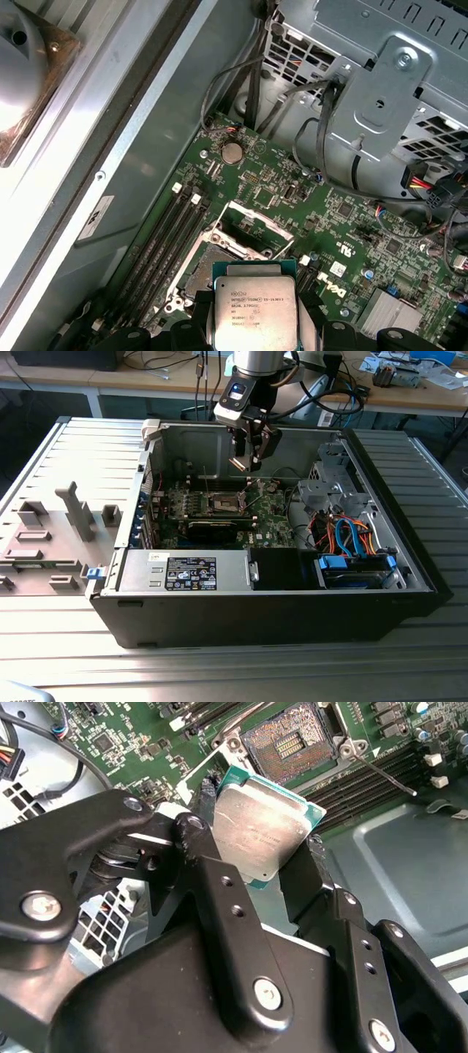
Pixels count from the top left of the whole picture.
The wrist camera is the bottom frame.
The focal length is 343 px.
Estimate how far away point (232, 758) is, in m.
0.25
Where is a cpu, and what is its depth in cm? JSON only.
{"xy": [259, 834], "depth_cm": 14.6}
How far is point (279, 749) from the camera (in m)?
0.26
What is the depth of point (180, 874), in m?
0.10
